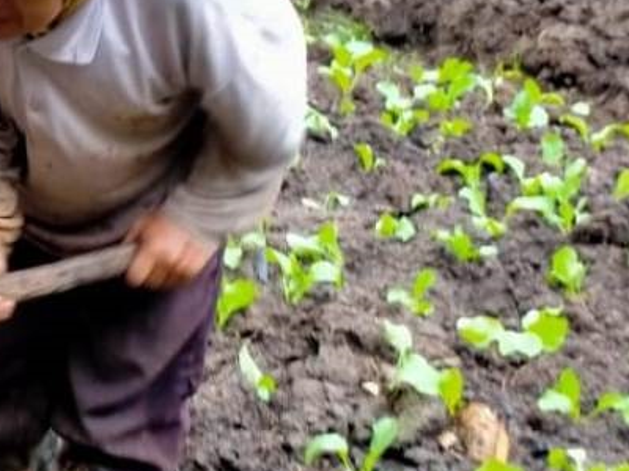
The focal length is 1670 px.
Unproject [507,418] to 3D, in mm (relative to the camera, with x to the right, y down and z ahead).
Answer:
(425, 405, 3793)

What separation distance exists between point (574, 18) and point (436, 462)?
3929mm

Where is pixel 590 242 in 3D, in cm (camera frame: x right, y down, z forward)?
(78, 2, 485)

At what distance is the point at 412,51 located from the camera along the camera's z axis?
7.45 meters

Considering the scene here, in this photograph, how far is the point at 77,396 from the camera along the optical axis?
9.60ft

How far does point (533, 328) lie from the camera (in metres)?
4.04

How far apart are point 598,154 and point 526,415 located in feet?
6.27

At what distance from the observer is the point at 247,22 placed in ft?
8.27

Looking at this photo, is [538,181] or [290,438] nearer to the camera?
[290,438]

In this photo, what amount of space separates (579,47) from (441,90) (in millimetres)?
1222

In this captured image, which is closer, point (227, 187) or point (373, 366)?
point (227, 187)

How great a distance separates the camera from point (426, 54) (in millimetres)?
7388

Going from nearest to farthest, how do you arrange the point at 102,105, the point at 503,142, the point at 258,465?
the point at 102,105 → the point at 258,465 → the point at 503,142

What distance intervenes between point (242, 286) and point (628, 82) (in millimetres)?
3201

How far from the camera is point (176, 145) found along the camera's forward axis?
2.85m

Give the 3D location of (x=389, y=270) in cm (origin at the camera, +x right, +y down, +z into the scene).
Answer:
(20, 9, 456)

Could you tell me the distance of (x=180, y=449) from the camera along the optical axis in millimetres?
3070

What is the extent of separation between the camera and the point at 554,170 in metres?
5.34

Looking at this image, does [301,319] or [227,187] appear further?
[301,319]

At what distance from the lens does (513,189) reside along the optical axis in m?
5.16

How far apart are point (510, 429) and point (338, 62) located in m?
2.56

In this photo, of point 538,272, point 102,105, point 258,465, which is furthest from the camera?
point 538,272

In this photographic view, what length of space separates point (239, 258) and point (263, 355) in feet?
1.45
